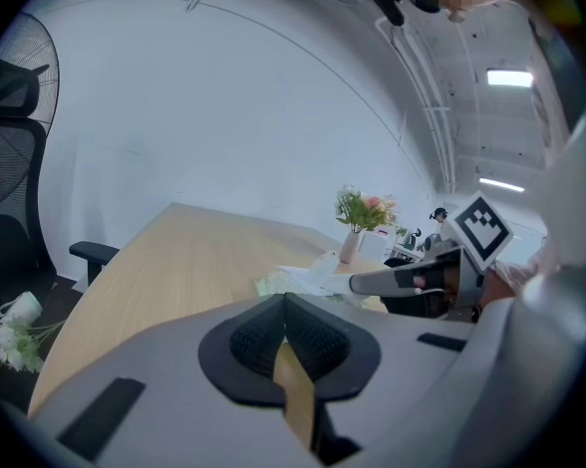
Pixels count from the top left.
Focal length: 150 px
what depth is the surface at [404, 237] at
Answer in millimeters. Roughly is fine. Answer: 2585 mm
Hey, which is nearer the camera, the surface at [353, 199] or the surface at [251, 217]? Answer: The surface at [353, 199]
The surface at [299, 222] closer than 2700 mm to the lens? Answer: Yes
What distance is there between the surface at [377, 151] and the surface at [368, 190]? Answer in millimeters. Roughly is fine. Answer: 462 mm
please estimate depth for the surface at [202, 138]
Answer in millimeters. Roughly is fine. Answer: 641 mm
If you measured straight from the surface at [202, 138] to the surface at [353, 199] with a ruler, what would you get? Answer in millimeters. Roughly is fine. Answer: 815 mm
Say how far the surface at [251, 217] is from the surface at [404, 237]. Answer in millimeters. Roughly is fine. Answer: 2948 mm
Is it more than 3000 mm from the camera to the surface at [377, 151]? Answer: No
